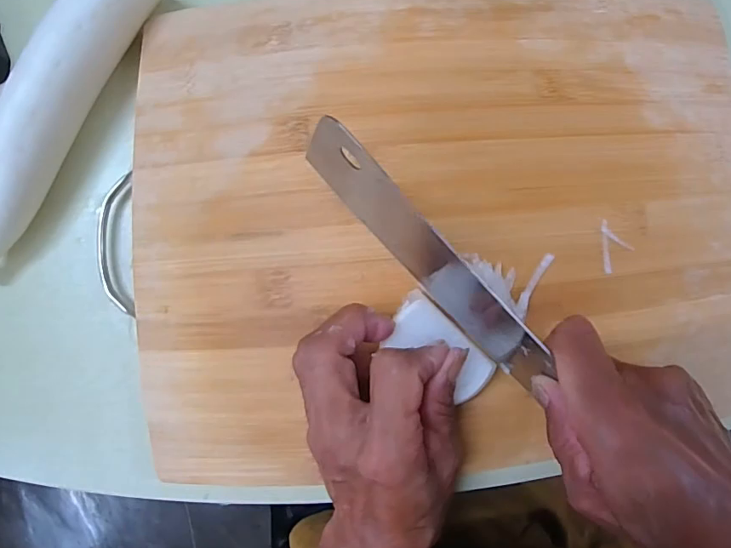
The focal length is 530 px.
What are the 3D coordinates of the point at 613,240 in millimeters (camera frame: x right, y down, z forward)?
(135, -16, 263)

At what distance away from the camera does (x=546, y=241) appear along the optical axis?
263 millimetres

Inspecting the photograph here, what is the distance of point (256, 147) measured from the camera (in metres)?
0.27

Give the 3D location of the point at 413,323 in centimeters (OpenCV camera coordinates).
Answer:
(2.2, 2.3, 24.6)

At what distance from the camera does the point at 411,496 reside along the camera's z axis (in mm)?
207

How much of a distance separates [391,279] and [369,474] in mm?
103

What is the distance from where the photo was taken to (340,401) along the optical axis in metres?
0.21

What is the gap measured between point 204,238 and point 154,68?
10.8cm

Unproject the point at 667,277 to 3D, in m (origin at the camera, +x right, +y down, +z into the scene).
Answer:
(0.169, 0.005, 0.261)

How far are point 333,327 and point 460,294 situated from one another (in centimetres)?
6.9

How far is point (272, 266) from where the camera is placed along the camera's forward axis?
0.890ft

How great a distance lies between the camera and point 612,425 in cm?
16.1

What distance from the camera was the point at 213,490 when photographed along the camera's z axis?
28.4 cm

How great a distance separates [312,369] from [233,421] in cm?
8.5

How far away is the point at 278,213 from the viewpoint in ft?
0.89

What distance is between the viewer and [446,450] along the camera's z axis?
226 millimetres
